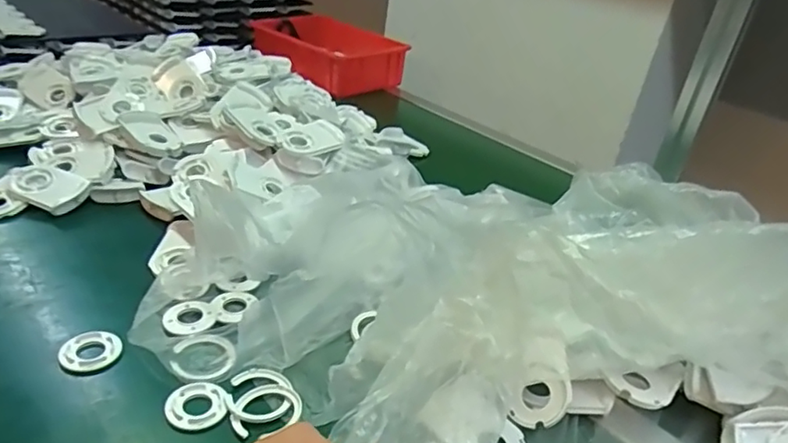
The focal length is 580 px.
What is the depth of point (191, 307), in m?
0.506
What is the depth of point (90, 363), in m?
0.460
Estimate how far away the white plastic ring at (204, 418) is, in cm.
43.4
